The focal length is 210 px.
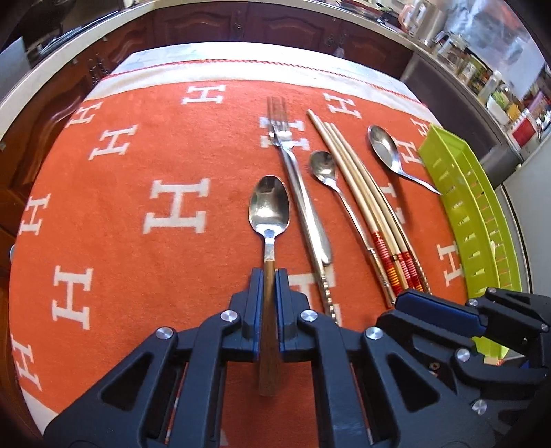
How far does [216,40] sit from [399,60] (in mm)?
814

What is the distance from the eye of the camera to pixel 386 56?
643 mm

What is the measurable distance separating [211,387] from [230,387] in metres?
0.076

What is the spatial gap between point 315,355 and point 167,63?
1.279 feet

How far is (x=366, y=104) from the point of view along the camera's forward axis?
25.9 cm

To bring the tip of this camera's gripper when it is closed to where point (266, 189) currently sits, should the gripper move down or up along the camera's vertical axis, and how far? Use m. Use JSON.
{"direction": "up", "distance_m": 0.055}

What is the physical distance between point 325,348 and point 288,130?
0.619 feet

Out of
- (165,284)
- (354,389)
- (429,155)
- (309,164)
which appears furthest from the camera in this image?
(429,155)

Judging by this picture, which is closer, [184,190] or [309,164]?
[184,190]

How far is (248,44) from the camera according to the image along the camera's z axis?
1.054 feet

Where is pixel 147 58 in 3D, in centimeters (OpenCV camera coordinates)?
(-23.0, -29.7, 26.4)

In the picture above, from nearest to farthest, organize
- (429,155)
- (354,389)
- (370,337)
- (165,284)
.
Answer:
(354,389) < (370,337) < (165,284) < (429,155)

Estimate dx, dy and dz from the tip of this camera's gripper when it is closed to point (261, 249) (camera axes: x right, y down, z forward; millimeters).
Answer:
(-6, -13, 9)

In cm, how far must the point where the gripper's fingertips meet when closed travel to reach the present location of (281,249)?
1.9

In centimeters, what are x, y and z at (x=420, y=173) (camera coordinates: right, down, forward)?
(18.6, -5.4, 21.1)

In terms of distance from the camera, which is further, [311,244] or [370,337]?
[311,244]

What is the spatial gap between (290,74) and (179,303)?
0.309 m

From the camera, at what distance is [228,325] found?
73 mm

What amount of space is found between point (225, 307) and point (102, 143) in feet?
0.655

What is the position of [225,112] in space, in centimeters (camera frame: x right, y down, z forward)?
(-4.6, -10.6, 19.6)

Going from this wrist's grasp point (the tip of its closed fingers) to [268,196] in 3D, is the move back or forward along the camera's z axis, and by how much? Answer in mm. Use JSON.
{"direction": "forward", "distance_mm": 23}

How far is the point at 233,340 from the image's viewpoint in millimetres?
70

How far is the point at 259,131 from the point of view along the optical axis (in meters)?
0.190

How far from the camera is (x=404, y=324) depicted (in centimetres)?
7.4

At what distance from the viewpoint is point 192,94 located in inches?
8.13

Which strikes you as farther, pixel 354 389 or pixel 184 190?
pixel 184 190

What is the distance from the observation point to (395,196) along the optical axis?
0.183 m
